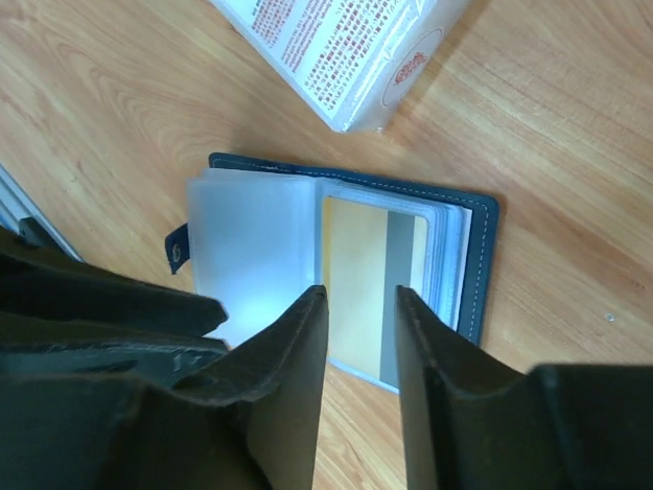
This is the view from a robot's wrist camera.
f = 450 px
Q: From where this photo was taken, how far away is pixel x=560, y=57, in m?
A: The estimated depth of pixel x=560, y=57 from the camera is 0.143 metres.
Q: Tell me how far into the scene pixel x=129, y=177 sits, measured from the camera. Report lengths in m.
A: In this image, the depth of pixel x=129, y=177 is roughly 0.326 metres.
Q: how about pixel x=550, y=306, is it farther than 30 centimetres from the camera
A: nope
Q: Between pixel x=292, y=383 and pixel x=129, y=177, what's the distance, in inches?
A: The estimated distance from pixel x=129, y=177 to pixel x=292, y=383 is 11.4 inches.
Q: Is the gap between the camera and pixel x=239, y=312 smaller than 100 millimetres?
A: nope
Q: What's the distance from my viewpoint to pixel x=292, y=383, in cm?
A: The z-distance from the camera to pixel x=292, y=383 is 7.9 centimetres.
